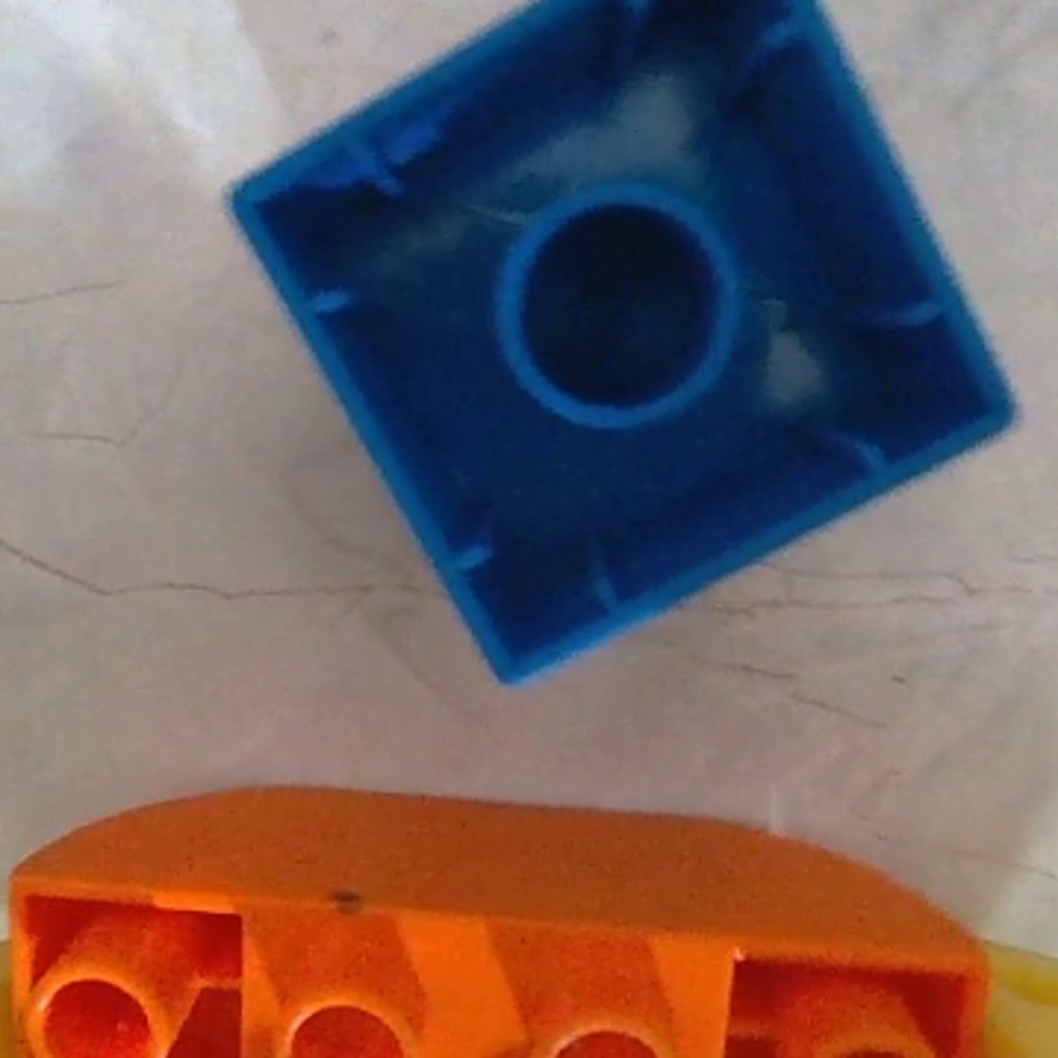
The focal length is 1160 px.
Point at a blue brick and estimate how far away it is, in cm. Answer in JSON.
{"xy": [620, 290], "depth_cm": 8.3}
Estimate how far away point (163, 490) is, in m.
0.09
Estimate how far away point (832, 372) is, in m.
0.08
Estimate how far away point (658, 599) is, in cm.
6.4
